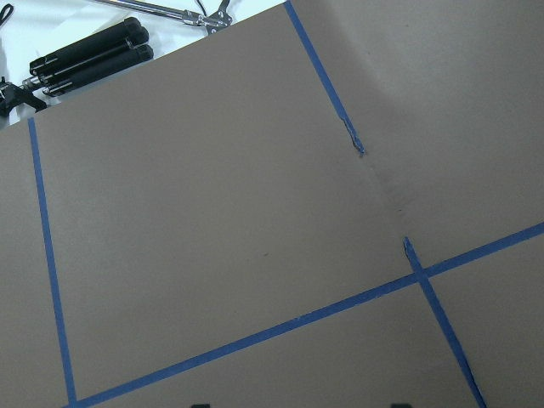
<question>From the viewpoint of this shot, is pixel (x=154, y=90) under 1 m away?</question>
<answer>Yes.</answer>
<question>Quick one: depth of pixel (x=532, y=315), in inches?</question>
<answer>14.8</answer>
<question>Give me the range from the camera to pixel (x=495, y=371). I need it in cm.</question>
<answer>36.9</answer>
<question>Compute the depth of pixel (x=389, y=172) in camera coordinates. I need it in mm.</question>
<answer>445</answer>
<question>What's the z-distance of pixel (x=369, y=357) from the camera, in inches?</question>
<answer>15.5</answer>
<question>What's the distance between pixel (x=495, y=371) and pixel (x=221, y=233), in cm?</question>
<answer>31.1</answer>
